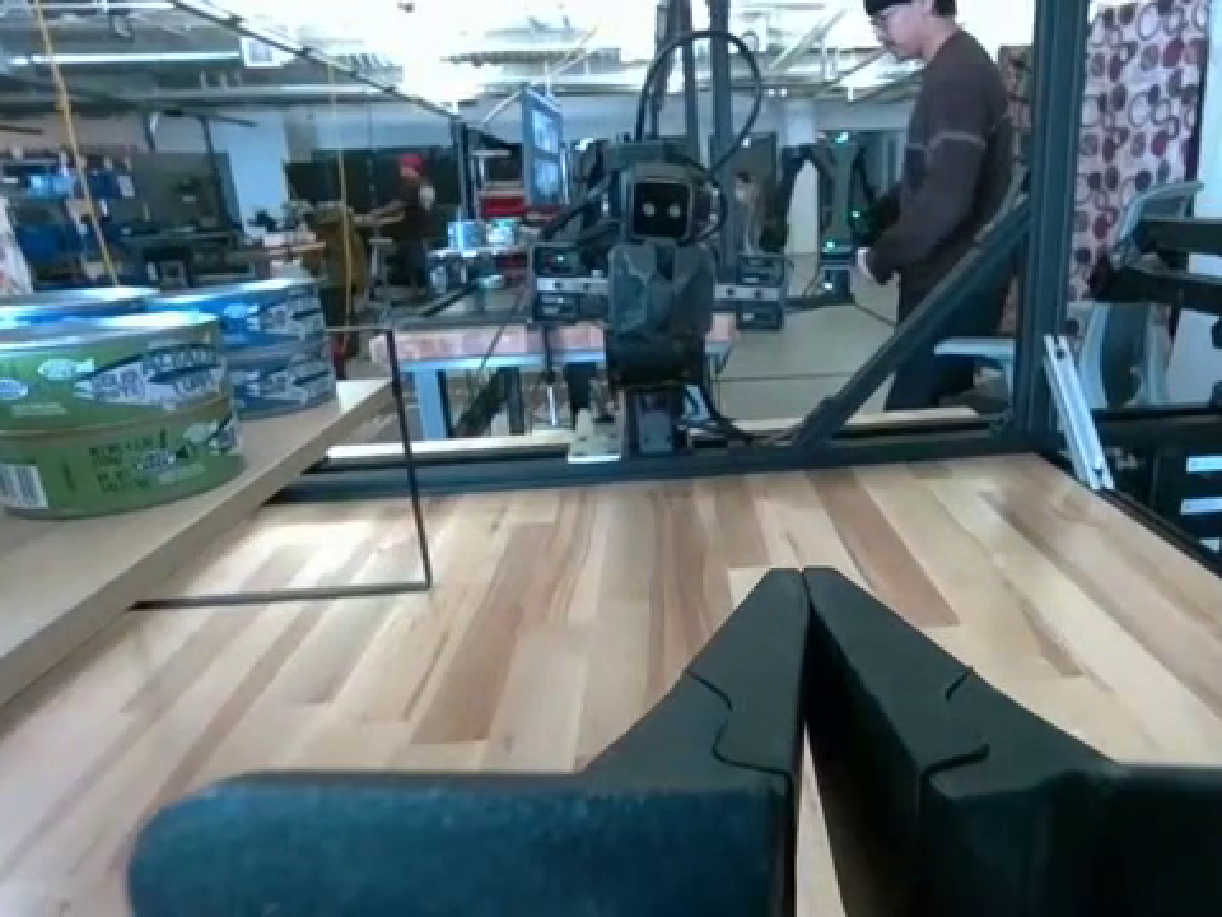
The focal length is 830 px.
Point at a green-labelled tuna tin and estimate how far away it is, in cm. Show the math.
Location: (103, 469)
Endpoints: (107, 427), (119, 510)
Span in pixels = √((119 − 107)² + (510 − 427)²) = 84 px
Real span ≈ 3.1 cm
Distance = focal length × real span / span in pixels = 830 × 3.1 / 84 = 30.6 cm
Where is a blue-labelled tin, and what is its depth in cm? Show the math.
Location: (266, 309)
Endpoints: (233, 287), (241, 347)
Span in pixels = √((241 − 233)² + (347 − 287)²) = 61 px
Real span ≈ 3.1 cm
Distance = focal length × real span / span in pixels = 830 × 3.1 / 61 = 42.2 cm
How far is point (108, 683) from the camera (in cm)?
46.7
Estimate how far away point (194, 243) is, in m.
4.06
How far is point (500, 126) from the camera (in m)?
3.96
